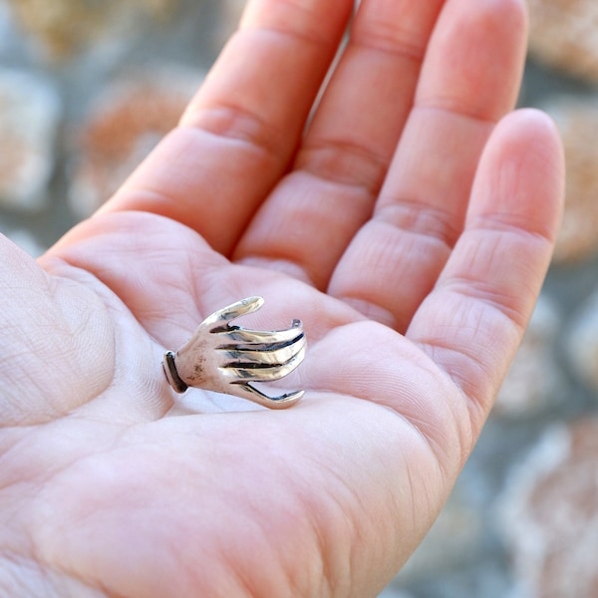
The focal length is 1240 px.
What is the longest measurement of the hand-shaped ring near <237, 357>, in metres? Around 0.025 m.
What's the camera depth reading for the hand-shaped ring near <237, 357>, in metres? Around 0.218 m.
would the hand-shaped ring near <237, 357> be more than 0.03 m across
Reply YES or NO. NO.
